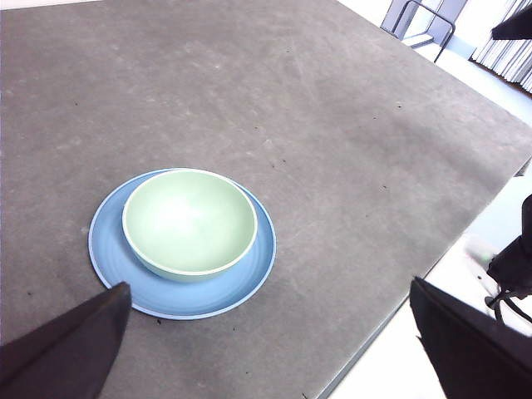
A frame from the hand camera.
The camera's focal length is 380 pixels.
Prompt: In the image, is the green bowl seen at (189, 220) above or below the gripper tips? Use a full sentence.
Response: In the image, the green bowl seen at (189, 220) is above the gripper tips.

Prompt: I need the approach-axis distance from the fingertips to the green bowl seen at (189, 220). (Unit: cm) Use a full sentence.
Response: The remaining forward travel before the fingers are even with the green bowl seen at (189, 220) is 30.9 cm.

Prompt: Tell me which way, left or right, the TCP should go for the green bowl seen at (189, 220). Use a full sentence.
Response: The green bowl seen at (189, 220) lies to the gripper's left.

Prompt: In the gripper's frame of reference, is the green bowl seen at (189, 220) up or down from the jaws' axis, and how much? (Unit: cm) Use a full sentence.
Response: In the end effector's frame, the vertical correction needed to align with the green bowl seen at (189, 220) is 11.0 cm down.

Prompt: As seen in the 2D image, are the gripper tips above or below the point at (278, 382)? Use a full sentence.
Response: The gripper tips appear above the point at (278, 382) in the 2D image.

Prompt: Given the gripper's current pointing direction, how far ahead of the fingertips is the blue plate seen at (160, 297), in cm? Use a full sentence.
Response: The approach-axis offset between the TCP and the blue plate seen at (160, 297) is 22.0 cm.

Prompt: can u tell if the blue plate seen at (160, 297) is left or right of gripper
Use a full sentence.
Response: Relative to my fingers, the blue plate seen at (160, 297) is on my left.

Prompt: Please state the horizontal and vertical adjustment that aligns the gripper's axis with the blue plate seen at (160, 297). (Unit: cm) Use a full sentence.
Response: The in-plane displacement from the gripper axis to the blue plate seen at (160, 297) amounts to 11.5 cm left and 15.6 cm down.

